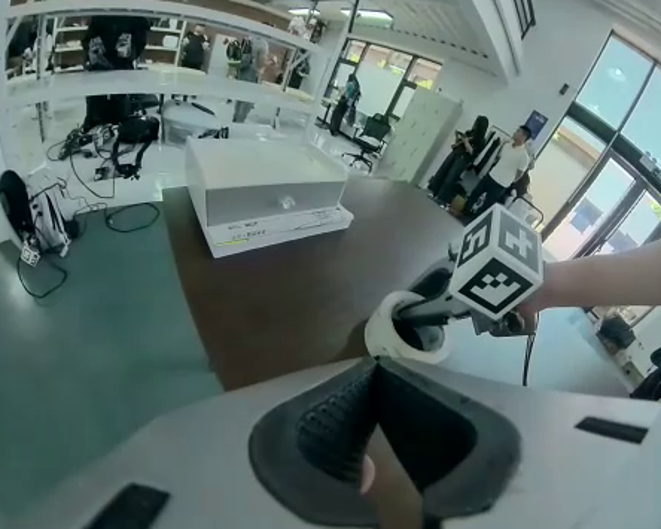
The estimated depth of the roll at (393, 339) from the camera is 249 millimetres.
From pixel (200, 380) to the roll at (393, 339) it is 211 millimetres.
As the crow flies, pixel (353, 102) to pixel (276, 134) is 3114 millimetres.
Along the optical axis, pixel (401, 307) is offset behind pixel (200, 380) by 96 millimetres.
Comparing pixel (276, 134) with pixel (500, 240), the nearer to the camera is pixel (500, 240).
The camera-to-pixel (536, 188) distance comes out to 2764 millimetres.
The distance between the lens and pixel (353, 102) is 3981 millimetres.
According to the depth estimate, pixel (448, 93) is 3126 millimetres from the camera.
